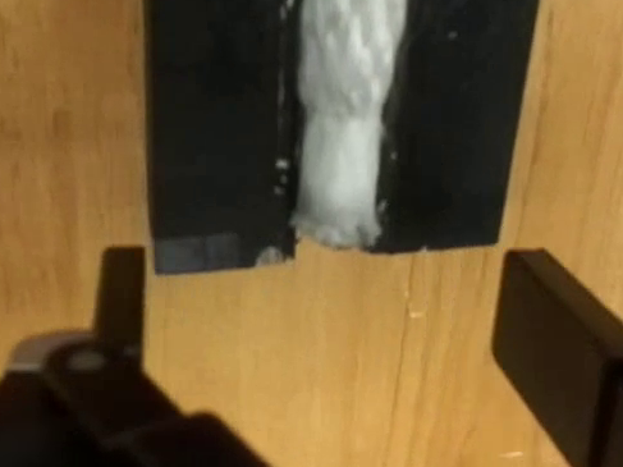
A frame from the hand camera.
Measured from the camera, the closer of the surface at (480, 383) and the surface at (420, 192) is the surface at (420, 192).
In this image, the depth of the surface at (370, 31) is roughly 0.160 m.
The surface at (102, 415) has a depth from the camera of 0.107 m.
